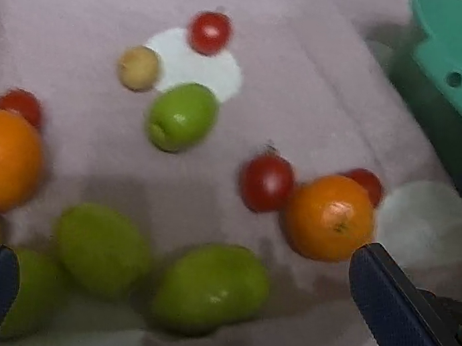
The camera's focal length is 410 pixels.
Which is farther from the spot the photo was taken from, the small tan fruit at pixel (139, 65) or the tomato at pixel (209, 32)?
The tomato
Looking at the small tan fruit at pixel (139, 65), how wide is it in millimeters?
25 millimetres
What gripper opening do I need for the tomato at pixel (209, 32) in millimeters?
31 millimetres
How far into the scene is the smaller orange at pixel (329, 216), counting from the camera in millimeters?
181 millimetres
